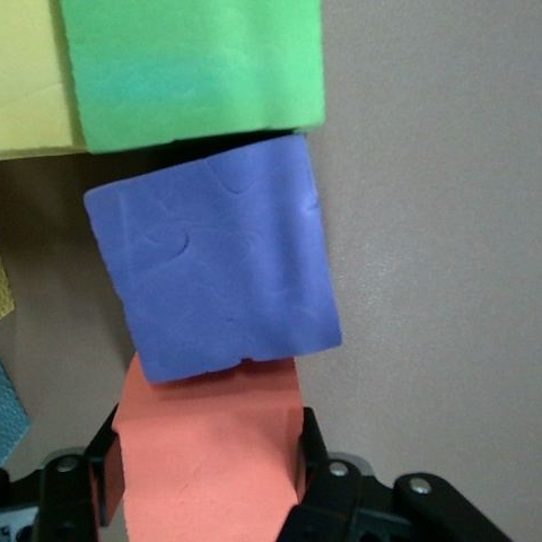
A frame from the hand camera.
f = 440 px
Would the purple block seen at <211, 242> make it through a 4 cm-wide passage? nope
